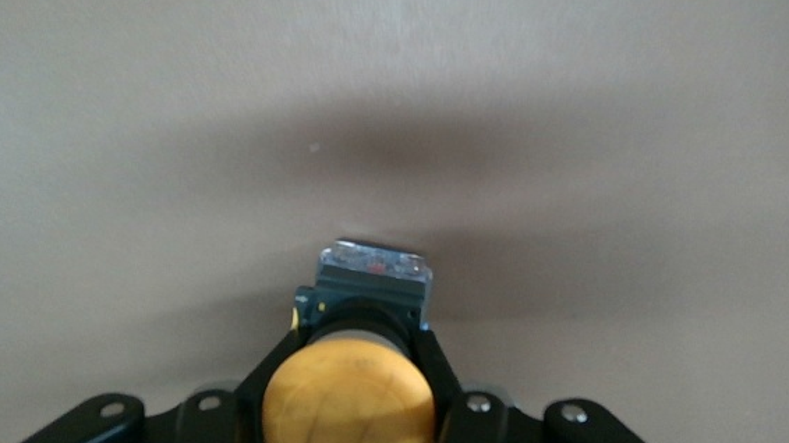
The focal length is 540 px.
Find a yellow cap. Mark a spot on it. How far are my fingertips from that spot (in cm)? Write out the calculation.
Where the fingertips would meet: pixel (363, 361), depth ~ 16.4 cm
Yellow cap: pixel (347, 403), depth ~ 11.8 cm
Ahead = object depth - fingertip depth = 11.8 - 16.4 = -4.6 cm
Right of the fingertips ~ -0.1 cm
Down from the fingertips ~ -0.7 cm
Total distance = sqrt(ahead**2 + right**2 + down**2) = sqrt((-4.6)**2 + (-0.1)**2 + (-0.7)**2) = 4.7 cm
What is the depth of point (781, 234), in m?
0.193
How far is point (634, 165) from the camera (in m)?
0.190
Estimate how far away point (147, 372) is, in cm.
20.9
